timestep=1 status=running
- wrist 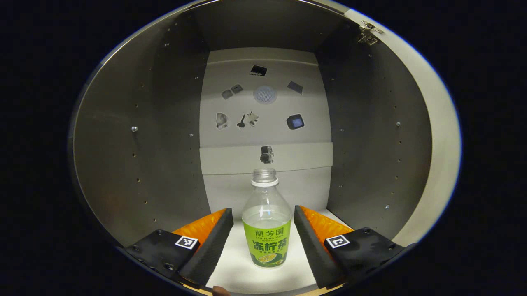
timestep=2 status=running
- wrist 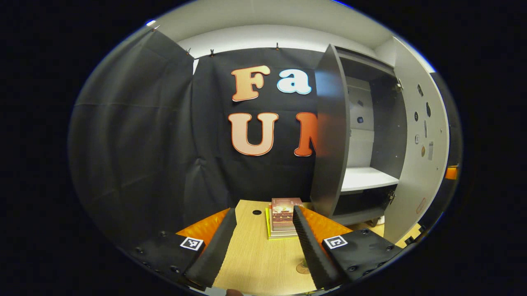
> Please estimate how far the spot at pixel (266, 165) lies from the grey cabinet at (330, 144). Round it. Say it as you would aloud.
forty-eight centimetres
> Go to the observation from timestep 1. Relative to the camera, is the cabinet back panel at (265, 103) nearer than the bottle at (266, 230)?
no
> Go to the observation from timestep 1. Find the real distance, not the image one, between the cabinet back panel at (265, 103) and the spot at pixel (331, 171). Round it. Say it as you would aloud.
twenty-nine centimetres
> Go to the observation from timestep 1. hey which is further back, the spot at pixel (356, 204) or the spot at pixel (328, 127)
the spot at pixel (328, 127)
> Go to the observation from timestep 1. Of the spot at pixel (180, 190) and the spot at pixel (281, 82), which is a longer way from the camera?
the spot at pixel (281, 82)
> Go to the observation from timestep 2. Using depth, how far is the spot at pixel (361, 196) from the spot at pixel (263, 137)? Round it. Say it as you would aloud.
seventy-six centimetres
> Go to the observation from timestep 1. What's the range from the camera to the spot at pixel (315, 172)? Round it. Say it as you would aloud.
thirty-five centimetres
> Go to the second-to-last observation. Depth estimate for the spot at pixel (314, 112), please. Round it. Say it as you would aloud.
thirty-four centimetres
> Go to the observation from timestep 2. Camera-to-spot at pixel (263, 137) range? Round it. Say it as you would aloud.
eighty-five centimetres
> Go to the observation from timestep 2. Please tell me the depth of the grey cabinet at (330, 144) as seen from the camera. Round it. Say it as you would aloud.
fifty centimetres
